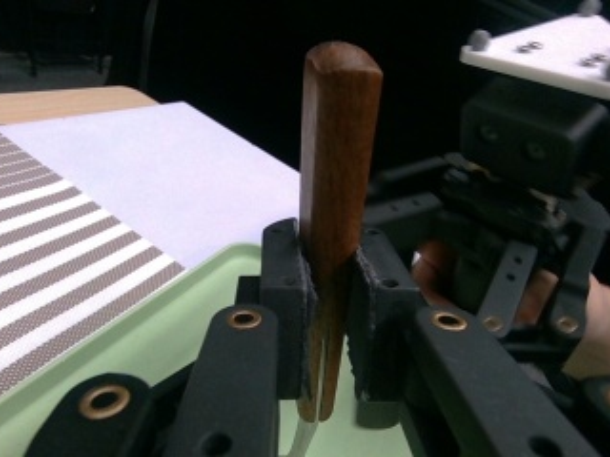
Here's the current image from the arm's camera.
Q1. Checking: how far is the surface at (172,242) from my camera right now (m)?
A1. Somewhere near 0.339 m.

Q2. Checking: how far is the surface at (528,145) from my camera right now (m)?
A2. Somewhere near 0.160 m.

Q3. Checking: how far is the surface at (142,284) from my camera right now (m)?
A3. Somewhere near 0.288 m.

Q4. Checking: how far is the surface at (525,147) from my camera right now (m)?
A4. Somewhere near 0.161 m.

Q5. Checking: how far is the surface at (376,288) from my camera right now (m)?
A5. Somewhere near 0.077 m.

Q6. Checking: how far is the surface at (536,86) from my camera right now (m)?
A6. Somewhere near 0.161 m.

